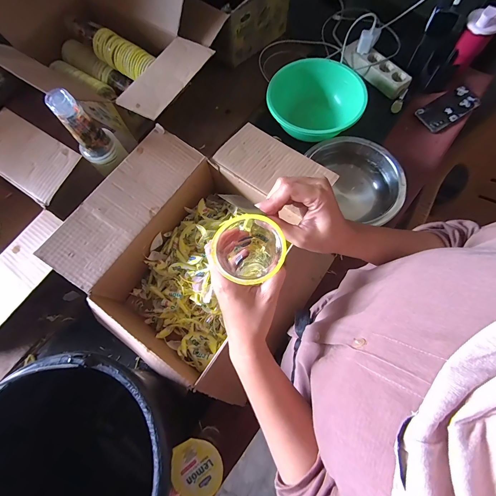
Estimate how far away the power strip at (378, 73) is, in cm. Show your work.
Opposite edges: (346, 46), (405, 90)
Real size across the line of sight ≈ 19.9 cm
Size in the image = √((405 - 346)² + (90 - 46)²) = 74 px
Focal length ≈ 270 px
Distance = focal length × real size / size in the image = 270 × 19.9 / 74 = 72.6 cm
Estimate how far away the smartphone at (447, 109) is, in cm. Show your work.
Opposite edges: (422, 124), (474, 94)
Real size across the line of sight ≈ 15.7 cm
Size in the image = √((474 - 422)² + (124 - 94)²) = 60 px
Distance = focal length × real size / size in the image = 270 × 15.7 / 60 = 70.7 cm
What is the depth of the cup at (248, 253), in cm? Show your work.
Opposite edges: (210, 249), (287, 249)
Real size across the line of sight ≈ 8.8 cm
Size in the image = 287 - 210 = 77 px
Distance = focal length × real size / size in the image = 270 × 8.8 / 77 = 30.9 cm
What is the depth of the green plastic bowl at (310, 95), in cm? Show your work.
Opposite edges: (265, 99), (368, 99)
Real size across the line of sight ≈ 25.6 cm
Size in the image = 368 - 265 = 103 px
Distance = focal length × real size / size in the image = 270 × 25.6 / 103 = 67.1 cm
